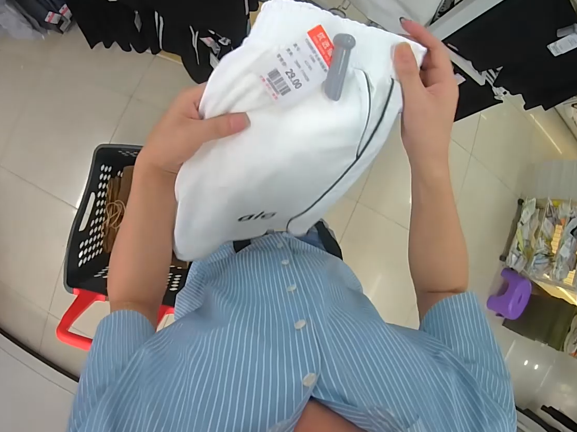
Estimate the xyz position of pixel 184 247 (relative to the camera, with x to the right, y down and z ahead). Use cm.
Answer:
(-12.9, 4.0, 38.1)

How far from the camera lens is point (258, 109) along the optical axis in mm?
270

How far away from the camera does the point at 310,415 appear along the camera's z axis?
18.6cm

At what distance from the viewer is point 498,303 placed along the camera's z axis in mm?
1772

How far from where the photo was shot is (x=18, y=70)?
1080mm

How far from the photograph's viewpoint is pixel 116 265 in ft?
1.106

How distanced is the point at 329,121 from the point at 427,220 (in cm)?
16.7

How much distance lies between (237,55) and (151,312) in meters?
0.327

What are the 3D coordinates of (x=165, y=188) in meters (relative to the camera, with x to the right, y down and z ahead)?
(-0.129, -0.030, 0.320)

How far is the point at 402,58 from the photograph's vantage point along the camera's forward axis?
0.829 feet

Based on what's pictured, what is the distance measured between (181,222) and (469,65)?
71.9 cm

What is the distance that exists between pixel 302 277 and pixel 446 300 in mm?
193

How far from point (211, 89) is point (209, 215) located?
142 millimetres

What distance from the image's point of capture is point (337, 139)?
290mm

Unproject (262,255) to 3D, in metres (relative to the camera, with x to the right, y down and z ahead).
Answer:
(-0.040, 0.062, 0.493)

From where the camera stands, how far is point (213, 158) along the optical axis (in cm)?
29.5

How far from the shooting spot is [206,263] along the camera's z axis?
21.22 inches
